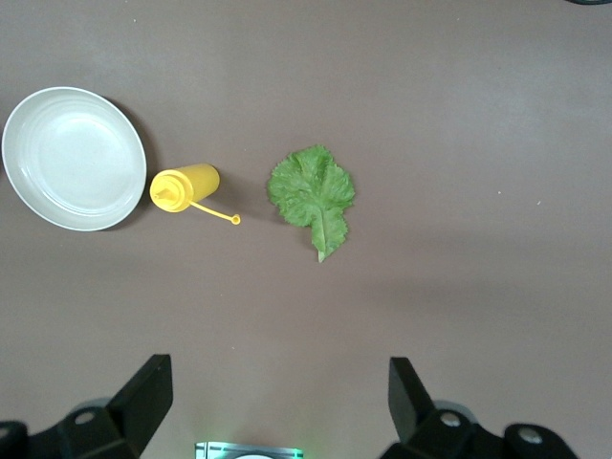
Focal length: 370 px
**Where is the green lettuce leaf relative to my fingertips, in my own frame (centimetres)? Roughly is fine. Answer in JSON. Count right and down and forward as positive.**
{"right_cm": 2, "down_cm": -7, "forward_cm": 38}

